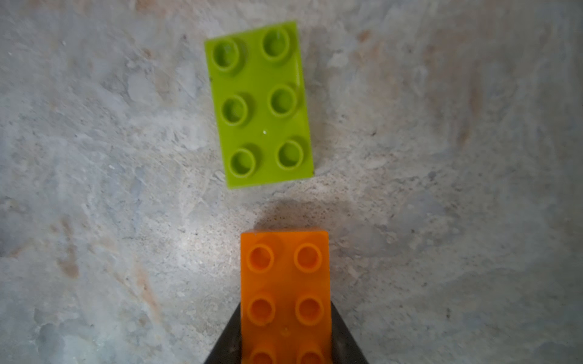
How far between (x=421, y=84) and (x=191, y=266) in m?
0.127

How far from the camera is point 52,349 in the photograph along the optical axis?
0.113 m

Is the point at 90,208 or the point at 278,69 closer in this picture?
the point at 278,69

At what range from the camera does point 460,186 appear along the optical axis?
0.283ft

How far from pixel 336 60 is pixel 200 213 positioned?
87 mm

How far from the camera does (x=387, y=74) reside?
0.084m

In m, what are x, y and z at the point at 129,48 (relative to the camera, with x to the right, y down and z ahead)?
(-0.069, -0.061, 0.092)

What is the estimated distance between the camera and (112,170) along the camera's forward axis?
0.322 ft

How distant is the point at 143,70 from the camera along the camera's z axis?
9.2cm

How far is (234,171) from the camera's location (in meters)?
0.071

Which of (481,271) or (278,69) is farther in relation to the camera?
(481,271)

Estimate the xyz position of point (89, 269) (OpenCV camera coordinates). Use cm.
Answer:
(-9.9, 3.7, 10.5)

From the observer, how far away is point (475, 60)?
81 mm

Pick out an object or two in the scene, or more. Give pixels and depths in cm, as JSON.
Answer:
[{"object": "orange brick", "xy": [284, 271], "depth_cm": 7.5}]

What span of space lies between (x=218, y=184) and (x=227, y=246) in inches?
1.10

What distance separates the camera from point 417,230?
9.0 centimetres

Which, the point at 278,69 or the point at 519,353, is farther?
the point at 519,353

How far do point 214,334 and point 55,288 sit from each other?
88mm
